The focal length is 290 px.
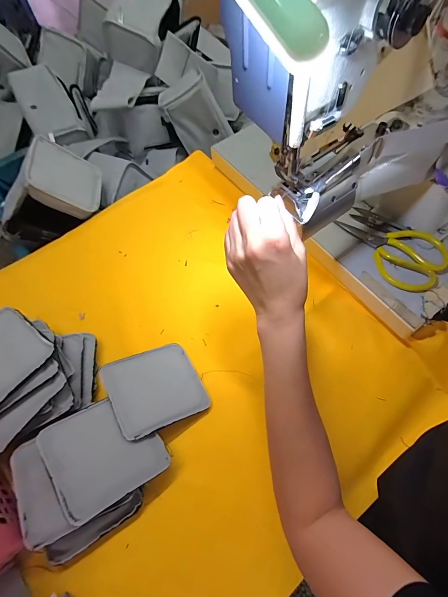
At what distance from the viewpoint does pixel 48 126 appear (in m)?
0.850

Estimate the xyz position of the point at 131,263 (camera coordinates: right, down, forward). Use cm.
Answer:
(-17.3, -6.1, 60.5)

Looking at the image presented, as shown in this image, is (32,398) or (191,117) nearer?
(32,398)

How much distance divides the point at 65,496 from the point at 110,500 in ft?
0.165

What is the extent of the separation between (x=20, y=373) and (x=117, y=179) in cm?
52.7

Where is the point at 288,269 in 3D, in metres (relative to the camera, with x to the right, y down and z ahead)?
(0.064, -0.026, 0.280)

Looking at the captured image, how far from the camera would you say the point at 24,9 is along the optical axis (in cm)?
203.9

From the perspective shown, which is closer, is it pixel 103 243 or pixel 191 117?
pixel 103 243

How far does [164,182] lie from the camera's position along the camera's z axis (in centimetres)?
70.5

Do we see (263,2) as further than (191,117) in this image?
No

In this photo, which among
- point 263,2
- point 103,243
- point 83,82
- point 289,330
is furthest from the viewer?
point 83,82

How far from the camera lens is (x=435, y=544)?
185 millimetres

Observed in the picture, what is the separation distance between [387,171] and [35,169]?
2.020 ft

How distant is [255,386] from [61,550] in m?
0.325

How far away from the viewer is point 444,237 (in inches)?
18.43

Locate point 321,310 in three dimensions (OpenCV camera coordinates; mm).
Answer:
(176, 25, 508)

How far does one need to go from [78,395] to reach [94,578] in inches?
9.20

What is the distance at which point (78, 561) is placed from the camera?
34.9cm

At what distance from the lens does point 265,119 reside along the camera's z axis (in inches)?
9.81

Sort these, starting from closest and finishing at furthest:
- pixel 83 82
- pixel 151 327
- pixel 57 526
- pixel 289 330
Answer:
pixel 289 330 → pixel 57 526 → pixel 151 327 → pixel 83 82

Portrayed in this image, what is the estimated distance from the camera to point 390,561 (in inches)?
7.38

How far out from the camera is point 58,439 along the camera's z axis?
377 mm

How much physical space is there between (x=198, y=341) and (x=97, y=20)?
109.6 centimetres
